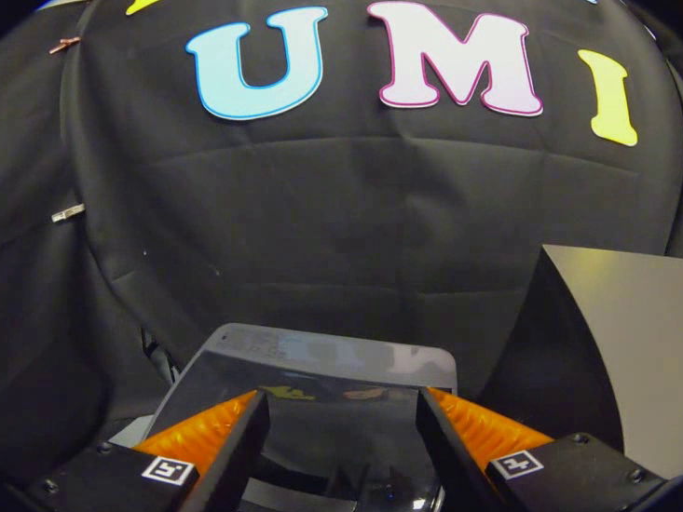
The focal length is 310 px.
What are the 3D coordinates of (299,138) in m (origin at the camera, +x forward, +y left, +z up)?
(0.600, 0.088, 0.288)

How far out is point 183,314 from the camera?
918mm

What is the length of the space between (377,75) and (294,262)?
530 mm

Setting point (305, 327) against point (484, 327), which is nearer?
point (484, 327)

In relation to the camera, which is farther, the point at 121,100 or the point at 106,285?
the point at 106,285

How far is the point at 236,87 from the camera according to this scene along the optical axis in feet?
1.798

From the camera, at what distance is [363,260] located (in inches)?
28.24

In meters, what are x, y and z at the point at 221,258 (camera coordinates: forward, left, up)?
(0.777, 0.323, -0.004)

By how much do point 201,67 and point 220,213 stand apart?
432mm

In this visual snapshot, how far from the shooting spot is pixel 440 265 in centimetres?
69.1

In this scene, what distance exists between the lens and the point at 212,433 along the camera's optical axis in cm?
9.2

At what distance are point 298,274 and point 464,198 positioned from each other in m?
0.447

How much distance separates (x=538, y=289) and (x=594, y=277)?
0.190 feet

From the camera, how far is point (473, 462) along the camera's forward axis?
7.0cm

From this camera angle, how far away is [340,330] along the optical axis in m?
0.829

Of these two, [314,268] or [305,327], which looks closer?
[314,268]

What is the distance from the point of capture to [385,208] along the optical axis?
0.651 metres
